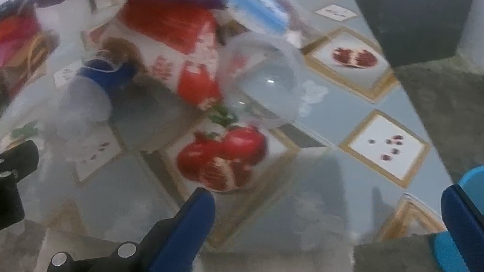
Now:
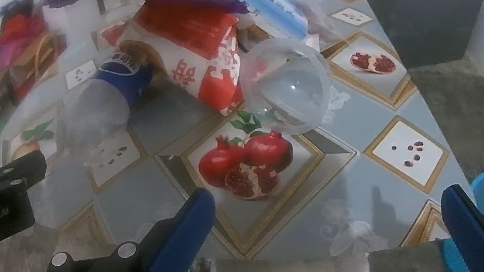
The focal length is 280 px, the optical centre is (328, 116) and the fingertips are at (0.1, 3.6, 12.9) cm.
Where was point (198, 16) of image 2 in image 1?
[176, 12]
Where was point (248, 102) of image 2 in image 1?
[227, 97]
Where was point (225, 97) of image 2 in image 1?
[202, 92]
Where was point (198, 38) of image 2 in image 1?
[176, 34]
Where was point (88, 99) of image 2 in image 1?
[72, 96]
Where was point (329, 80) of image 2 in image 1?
[305, 74]
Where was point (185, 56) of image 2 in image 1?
[164, 52]
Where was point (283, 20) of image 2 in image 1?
[262, 16]
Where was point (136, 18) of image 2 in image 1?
[118, 15]
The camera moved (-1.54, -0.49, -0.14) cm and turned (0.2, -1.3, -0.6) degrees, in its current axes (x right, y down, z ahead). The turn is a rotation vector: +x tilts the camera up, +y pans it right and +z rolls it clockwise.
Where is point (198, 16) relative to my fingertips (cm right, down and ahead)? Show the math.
In image 1: (176, 12)
Lens distortion: too large to triangulate
Depth by eye: about 22.5 cm
Right of the camera: about -11.9 cm
Down from the camera: about -9.2 cm
From the fingertips = (right, down, depth) - fingertips = (-11.9, -9.2, 22.5) - (0.1, 3.6, 12.9) = (-12.0, -12.8, 9.6) cm
Would the fingertips close on that exact spot? no
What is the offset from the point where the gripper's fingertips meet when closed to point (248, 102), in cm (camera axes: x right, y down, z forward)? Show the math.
In image 1: (227, 97)
Lens distortion: too large to triangulate
Depth by eye: about 25.6 cm
Right of the camera: about -7.5 cm
Down from the camera: about -1.3 cm
From the fingertips = (right, down, depth) - fingertips = (-7.5, -1.3, 25.6) - (0.1, 3.6, 12.9) = (-7.6, -4.9, 12.7) cm
Would the fingertips close on that exact spot? no
